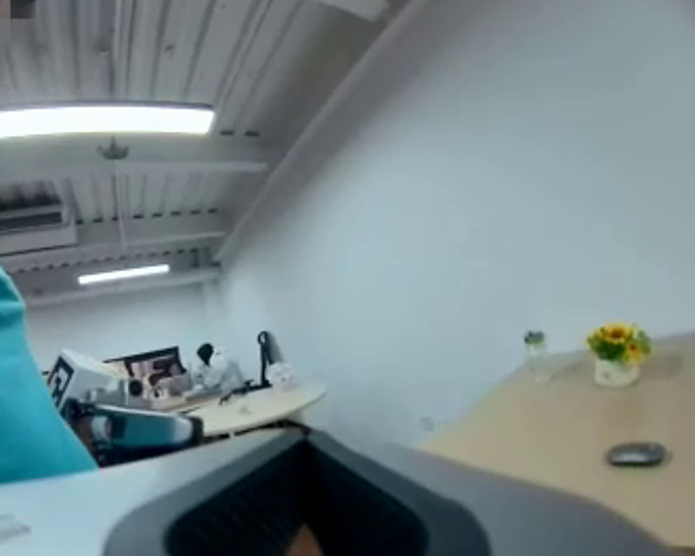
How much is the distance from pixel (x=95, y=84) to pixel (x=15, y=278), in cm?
365.1 centimetres
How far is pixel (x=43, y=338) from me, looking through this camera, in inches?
127.7 inches
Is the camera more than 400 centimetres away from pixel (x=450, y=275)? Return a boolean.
False
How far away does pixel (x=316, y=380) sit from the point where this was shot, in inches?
112.3 inches
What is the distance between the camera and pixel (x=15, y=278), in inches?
119.7 inches
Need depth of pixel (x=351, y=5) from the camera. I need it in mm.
1415 millimetres
